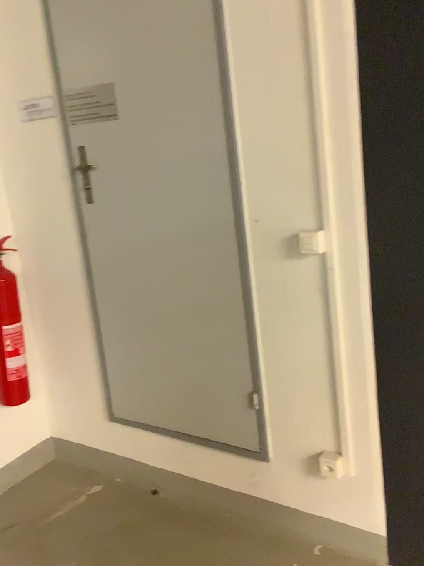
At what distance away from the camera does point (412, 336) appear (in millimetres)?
2026

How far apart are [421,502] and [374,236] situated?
88cm

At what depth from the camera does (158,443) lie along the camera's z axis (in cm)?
285

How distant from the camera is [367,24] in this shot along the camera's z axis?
6.10 feet

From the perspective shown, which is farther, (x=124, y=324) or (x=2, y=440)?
(x=2, y=440)

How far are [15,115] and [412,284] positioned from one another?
1857 mm

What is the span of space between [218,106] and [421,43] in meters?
0.69

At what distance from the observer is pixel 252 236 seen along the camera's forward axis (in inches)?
89.7

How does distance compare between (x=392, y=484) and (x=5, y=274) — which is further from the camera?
(x=5, y=274)

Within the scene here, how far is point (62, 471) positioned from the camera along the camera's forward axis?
3169mm

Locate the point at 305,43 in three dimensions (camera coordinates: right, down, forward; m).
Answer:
(0.28, -0.72, 1.97)

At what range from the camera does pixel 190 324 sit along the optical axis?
2.53 metres

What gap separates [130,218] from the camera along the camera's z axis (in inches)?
102

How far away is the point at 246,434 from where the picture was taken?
8.22 feet

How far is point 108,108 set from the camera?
2502 mm

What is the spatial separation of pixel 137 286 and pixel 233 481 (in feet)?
2.81

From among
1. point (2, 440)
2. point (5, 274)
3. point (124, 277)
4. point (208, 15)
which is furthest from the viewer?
point (2, 440)

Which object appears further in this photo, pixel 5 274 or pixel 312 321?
pixel 5 274

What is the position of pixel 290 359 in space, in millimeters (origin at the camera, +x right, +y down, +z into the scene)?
(272, 264, 2315)

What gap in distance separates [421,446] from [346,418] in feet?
0.84

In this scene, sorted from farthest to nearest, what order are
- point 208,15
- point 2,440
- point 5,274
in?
1. point 2,440
2. point 5,274
3. point 208,15

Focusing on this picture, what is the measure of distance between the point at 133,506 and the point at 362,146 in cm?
177

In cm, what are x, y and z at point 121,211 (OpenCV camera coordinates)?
(-36, -28, 260)
